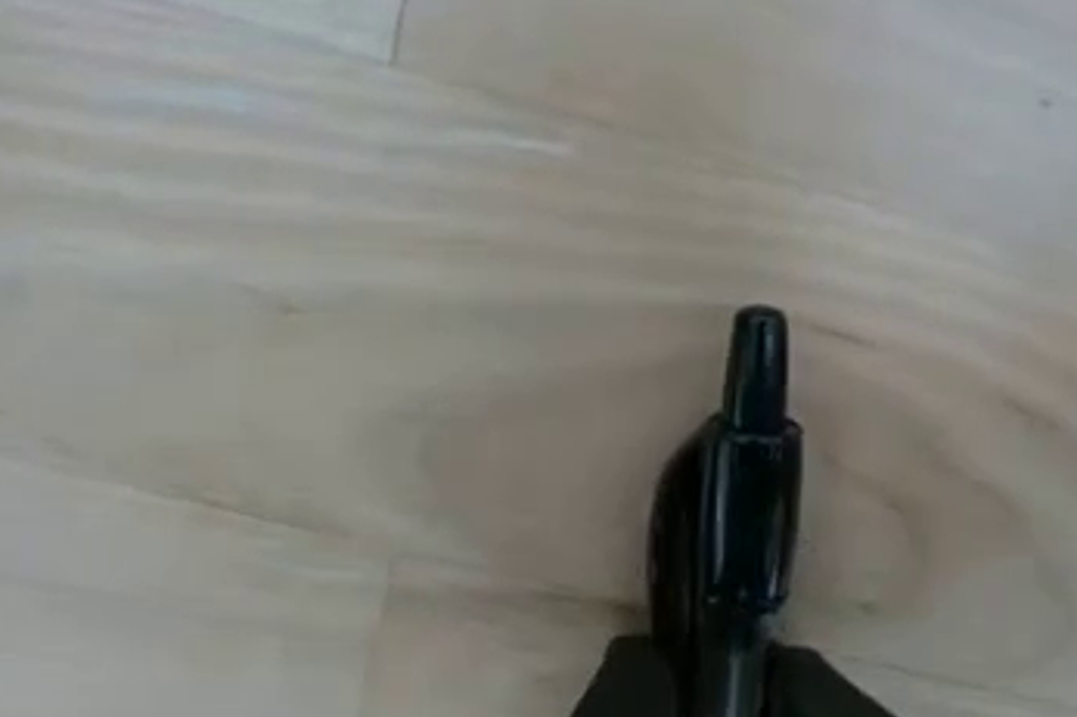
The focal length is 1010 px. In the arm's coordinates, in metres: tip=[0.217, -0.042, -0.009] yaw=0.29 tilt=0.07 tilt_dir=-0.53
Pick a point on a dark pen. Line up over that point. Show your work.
Dark pen: pixel (727, 529)
Going straight down, the gripper lands at: (733, 670)
Offset right in the image ≈ -0.002 m
Offset up in the image ≈ 0.019 m
Image right, in the arm's axes = (cos(yaw), sin(yaw)) = (cos(0.29), sin(0.29)) = (0.958, 0.286)
Image up, in the arm's axes = (-sin(yaw), cos(yaw)) = (-0.286, 0.958)
Move = offset right × image right + offset up × image up = -0.002 × (0.958, 0.286) + 0.019 × (-0.286, 0.958) = (-0.007, 0.018) m
Target = tip + move = (0.217, -0.042) + (-0.007, 0.018) = (0.210, -0.024) m
Length of the move = √((-0.007)² + 0.018²) = 0.019 m
Already lined up (within 0.02 m)? 0.019 < 0.02, so yes
